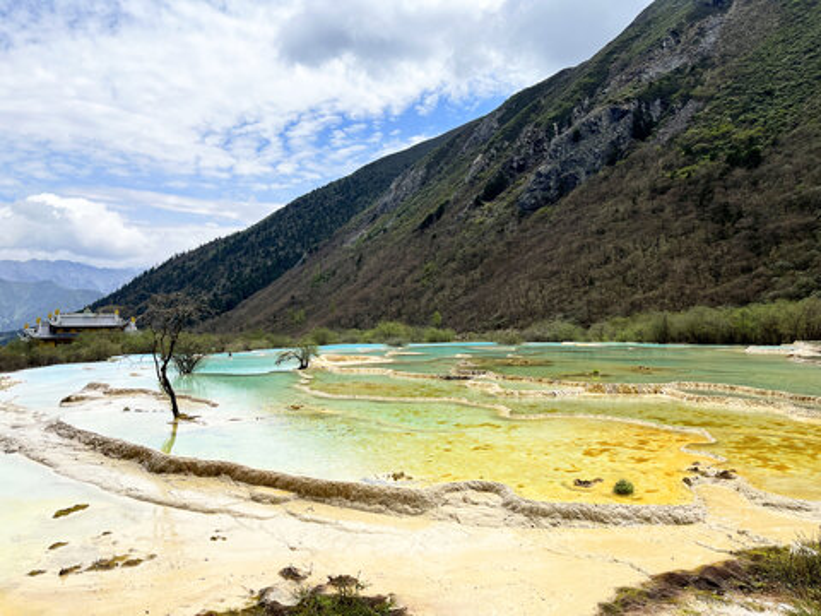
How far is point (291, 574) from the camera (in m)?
5.918
